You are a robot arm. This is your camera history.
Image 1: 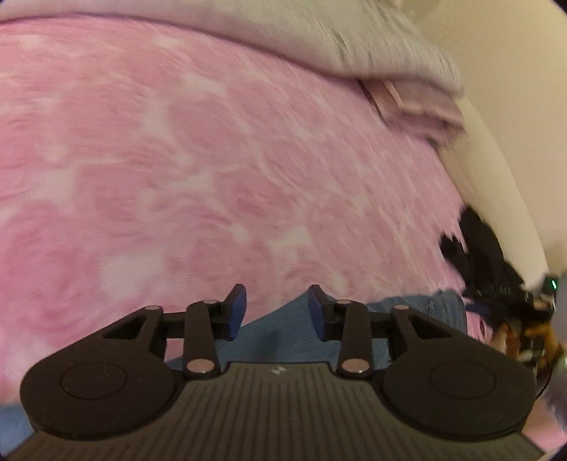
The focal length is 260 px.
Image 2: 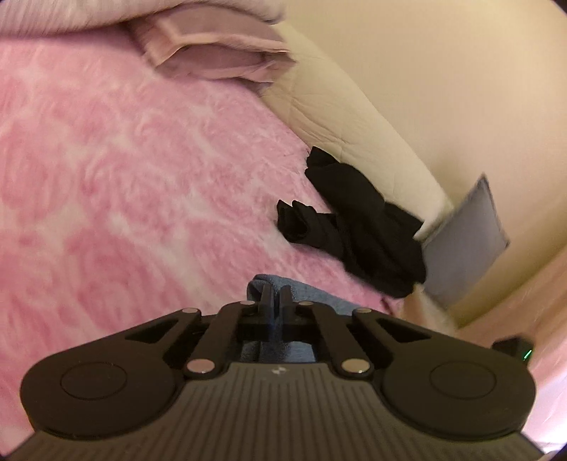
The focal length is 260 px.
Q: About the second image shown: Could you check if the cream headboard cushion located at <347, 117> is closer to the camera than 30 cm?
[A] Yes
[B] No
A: B
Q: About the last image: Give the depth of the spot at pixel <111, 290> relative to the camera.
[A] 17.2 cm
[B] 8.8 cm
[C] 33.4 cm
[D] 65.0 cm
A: A
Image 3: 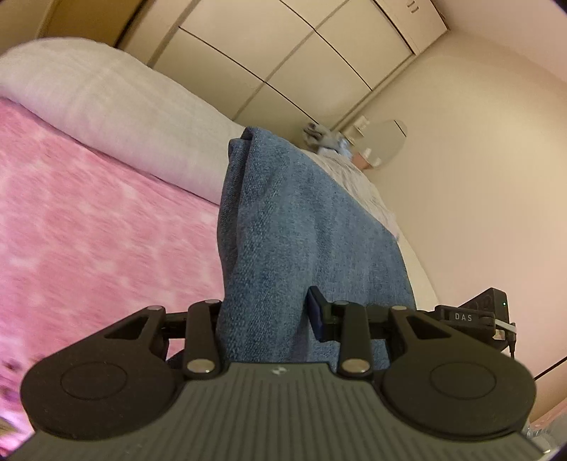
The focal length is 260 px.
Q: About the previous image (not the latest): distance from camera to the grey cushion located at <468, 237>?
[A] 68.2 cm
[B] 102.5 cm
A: A
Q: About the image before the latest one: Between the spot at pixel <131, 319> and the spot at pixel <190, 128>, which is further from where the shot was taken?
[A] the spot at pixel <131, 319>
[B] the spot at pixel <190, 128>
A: B
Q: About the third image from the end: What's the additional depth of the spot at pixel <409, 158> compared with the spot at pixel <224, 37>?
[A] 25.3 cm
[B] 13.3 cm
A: A
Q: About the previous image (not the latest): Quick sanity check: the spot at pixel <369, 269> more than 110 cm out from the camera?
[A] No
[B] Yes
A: A
